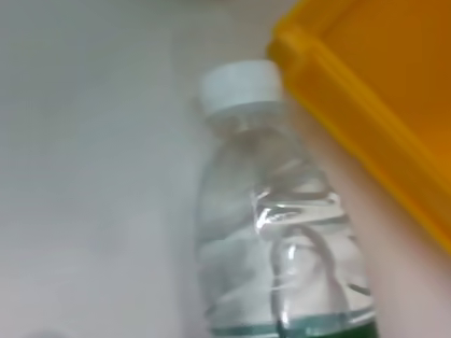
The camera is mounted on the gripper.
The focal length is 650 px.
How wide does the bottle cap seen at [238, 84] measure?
~0.6 inches
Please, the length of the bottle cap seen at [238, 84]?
~1.2 inches
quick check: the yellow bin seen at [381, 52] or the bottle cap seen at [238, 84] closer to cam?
The bottle cap
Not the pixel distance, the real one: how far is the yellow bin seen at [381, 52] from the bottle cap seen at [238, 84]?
~3.5 inches
